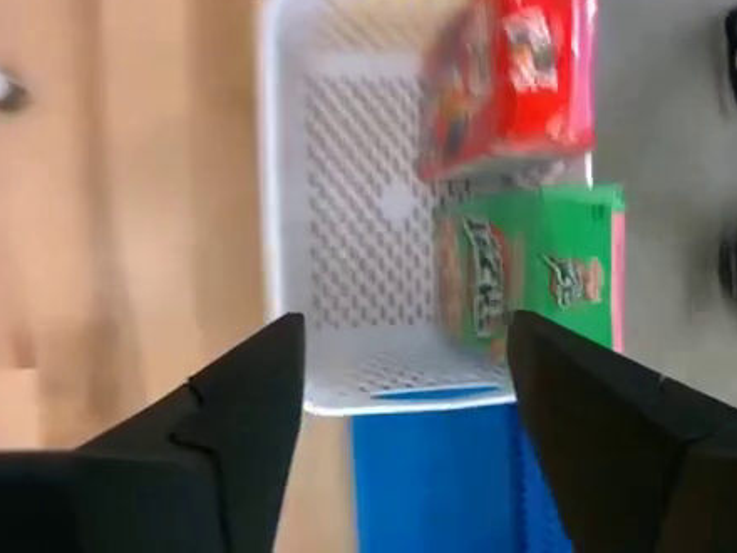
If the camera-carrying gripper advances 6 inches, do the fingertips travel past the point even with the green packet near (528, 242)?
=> Yes
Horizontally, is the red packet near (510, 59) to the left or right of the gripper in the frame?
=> Right
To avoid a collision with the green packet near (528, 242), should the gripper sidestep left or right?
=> Left
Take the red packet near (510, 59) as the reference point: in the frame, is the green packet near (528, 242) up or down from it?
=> Down
